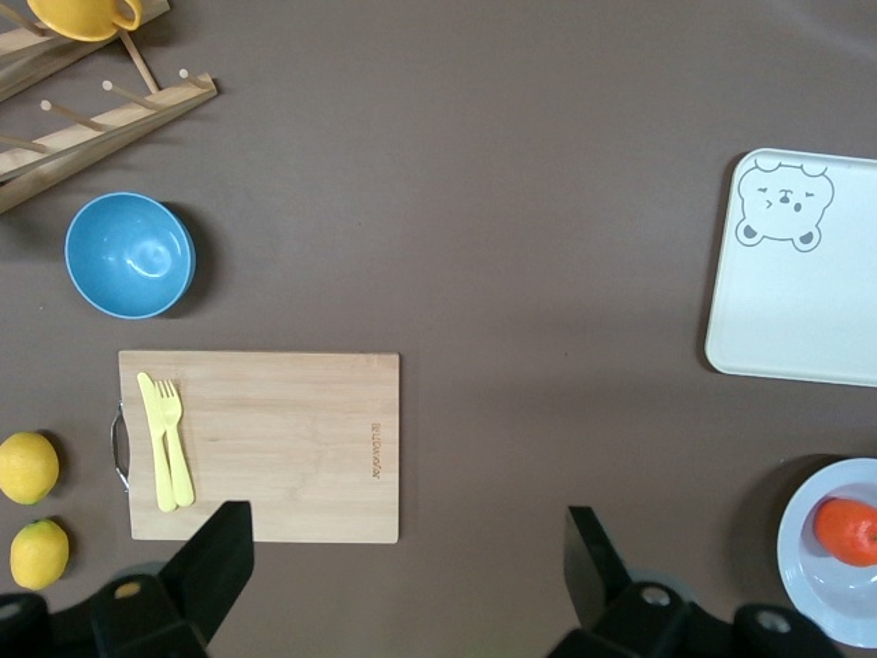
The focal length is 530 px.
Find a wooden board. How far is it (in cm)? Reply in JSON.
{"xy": [291, 432], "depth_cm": 63.6}
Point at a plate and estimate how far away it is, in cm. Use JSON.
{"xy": [836, 592], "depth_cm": 68.4}
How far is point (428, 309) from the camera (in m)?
0.63
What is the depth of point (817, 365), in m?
0.65
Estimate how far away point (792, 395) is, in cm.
65.6
